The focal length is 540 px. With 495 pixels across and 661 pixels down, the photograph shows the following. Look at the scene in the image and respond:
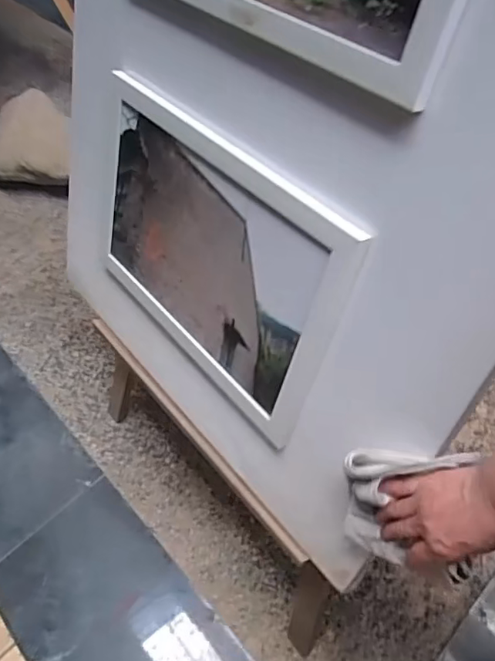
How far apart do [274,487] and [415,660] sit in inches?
20.09

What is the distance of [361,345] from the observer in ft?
1.959

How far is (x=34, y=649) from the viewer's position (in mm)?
1018

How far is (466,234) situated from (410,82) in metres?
0.158

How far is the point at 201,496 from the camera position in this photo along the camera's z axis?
1183 millimetres

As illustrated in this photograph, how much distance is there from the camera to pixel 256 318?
2.239 feet

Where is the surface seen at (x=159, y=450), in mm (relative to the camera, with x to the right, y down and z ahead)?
(-201, 272, 1262)

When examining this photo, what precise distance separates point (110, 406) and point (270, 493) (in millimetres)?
683

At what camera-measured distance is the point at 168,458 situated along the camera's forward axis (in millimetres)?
1245

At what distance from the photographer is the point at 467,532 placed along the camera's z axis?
48.6cm

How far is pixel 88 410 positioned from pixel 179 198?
2.495 ft

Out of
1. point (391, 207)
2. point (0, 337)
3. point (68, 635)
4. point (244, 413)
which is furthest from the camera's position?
point (0, 337)

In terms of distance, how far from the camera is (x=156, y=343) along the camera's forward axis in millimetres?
869

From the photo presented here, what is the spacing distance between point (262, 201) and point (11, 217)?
1.467 meters

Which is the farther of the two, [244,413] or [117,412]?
[117,412]

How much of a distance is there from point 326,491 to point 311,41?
50.4cm

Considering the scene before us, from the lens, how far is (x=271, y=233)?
1.987 ft

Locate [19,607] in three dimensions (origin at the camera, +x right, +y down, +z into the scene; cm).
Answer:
(-43.4, 52.7, 107.0)

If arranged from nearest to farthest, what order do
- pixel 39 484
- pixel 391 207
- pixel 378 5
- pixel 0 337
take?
1. pixel 378 5
2. pixel 391 207
3. pixel 39 484
4. pixel 0 337

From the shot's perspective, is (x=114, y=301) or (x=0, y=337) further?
(x=0, y=337)

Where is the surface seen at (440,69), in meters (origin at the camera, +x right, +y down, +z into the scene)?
(0.151, -0.203, 0.414)

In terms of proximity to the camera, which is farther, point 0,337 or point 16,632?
point 0,337

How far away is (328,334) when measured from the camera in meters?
0.603
